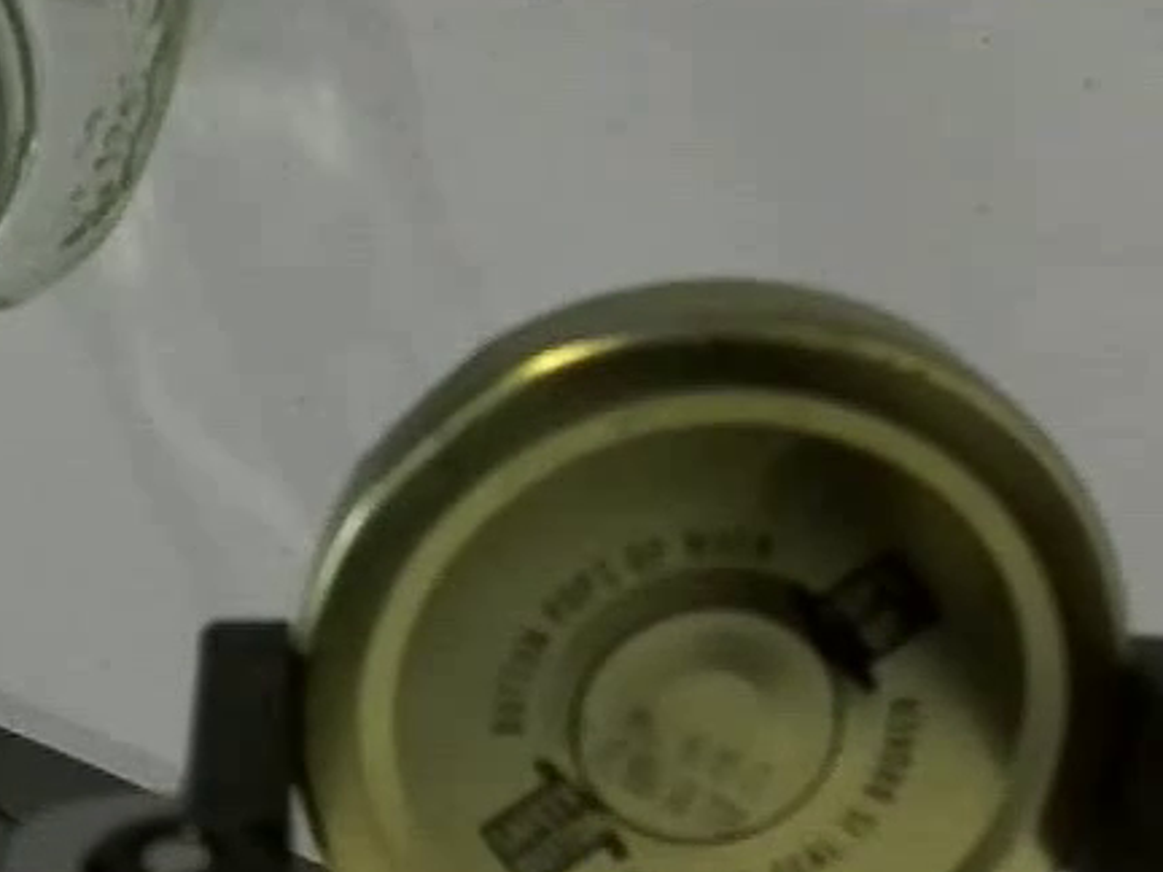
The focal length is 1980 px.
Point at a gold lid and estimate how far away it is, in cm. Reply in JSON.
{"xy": [712, 620], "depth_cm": 15.3}
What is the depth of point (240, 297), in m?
0.406
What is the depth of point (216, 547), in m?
0.437
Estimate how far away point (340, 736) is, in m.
0.153
